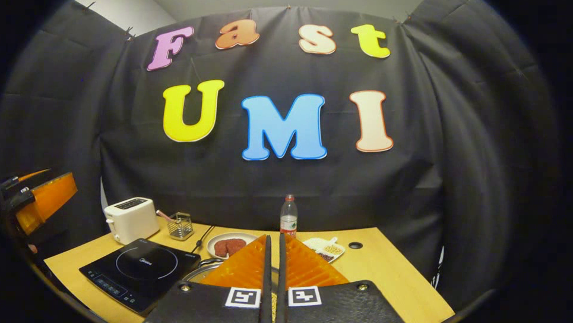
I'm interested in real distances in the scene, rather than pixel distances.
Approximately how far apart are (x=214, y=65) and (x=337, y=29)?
2.208ft

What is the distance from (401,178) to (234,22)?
4.074 feet

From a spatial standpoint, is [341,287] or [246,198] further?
[246,198]

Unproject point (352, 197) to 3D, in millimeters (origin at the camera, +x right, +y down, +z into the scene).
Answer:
(274, 167, 748)

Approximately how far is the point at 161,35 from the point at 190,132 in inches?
30.63

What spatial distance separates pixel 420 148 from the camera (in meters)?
0.687

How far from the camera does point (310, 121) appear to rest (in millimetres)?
758

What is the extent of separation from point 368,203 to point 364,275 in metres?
0.377

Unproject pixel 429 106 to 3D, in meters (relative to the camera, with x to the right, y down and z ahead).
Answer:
(0.645, -0.271, 0.647)

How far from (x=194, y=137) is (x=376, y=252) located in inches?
35.32

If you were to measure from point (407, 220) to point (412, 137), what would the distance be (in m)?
0.418

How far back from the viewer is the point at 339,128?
0.751 metres

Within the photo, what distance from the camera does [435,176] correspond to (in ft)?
2.104

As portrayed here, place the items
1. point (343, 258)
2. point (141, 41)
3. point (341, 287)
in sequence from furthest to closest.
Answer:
point (141, 41) > point (343, 258) > point (341, 287)

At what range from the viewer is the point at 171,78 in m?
0.777

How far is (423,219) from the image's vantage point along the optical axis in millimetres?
660

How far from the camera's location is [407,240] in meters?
0.685

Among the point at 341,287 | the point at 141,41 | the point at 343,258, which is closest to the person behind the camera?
the point at 341,287

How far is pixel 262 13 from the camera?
2.511 ft

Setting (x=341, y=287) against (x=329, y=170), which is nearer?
(x=341, y=287)

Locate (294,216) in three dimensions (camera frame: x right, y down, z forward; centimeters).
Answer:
(2.9, 22.2, 65.2)

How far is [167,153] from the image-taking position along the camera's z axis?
2.582ft

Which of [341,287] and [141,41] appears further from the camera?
[141,41]
